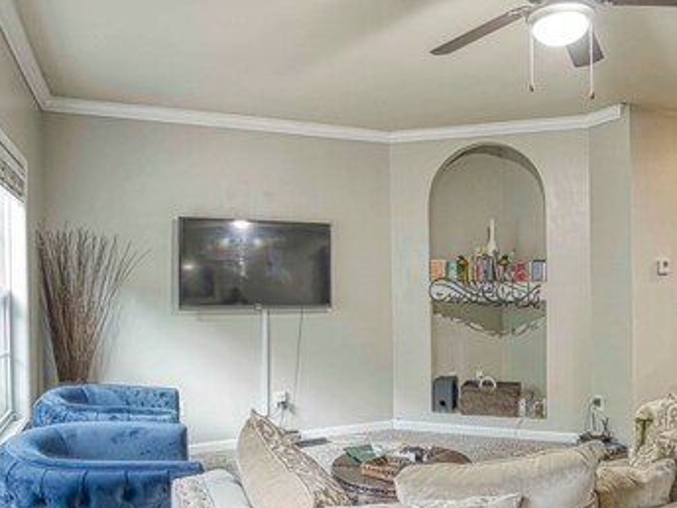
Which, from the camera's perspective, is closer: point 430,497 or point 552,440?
point 430,497

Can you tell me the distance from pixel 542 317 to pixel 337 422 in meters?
1.94

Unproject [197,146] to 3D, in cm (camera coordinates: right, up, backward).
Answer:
(-103, 79, -483)

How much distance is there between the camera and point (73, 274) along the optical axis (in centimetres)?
430

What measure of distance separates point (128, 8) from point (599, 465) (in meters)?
2.79

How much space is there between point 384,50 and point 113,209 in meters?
2.32

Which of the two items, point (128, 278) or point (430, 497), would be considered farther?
point (128, 278)

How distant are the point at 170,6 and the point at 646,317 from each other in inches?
147

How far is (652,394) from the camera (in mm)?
4387

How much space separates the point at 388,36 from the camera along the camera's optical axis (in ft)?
10.7

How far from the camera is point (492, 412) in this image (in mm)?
5040

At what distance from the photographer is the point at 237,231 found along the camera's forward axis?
4.80 m

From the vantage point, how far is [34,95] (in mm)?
4144

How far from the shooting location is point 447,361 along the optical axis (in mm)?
5371

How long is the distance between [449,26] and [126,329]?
3047 mm

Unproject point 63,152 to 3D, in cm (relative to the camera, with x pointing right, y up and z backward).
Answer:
(-186, 69, -454)

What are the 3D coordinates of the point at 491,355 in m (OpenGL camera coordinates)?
(1.38, -0.91, -5.41)

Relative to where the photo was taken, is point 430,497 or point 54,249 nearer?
point 430,497

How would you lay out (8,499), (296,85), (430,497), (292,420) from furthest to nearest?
(292,420) > (296,85) > (8,499) > (430,497)

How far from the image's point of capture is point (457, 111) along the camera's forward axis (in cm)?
467

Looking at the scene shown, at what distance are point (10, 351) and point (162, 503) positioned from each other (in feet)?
5.45

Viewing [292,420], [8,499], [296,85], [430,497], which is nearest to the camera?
[430,497]

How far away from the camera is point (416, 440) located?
16.2ft
